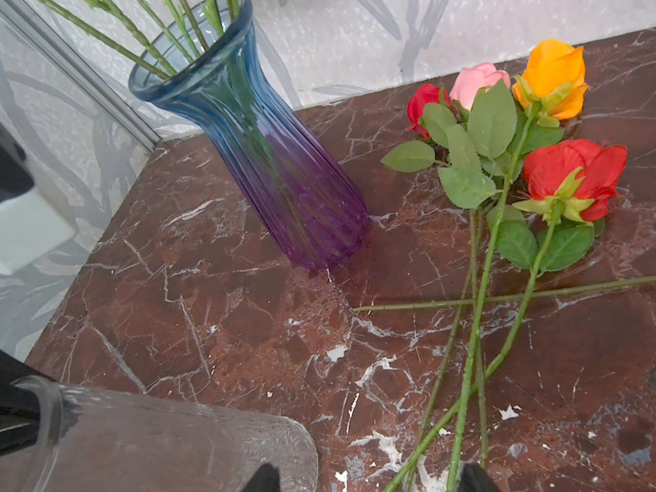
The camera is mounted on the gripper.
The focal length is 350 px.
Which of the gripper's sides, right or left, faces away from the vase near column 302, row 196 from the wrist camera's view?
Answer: Right
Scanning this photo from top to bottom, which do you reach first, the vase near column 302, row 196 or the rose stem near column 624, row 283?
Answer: The vase
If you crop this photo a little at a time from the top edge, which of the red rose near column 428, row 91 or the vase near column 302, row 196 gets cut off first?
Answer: The red rose
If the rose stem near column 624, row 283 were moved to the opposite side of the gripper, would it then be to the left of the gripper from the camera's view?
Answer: Yes
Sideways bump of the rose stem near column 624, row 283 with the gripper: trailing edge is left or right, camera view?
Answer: Left
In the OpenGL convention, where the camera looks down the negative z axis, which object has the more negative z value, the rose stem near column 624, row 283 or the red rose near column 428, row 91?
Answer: The red rose
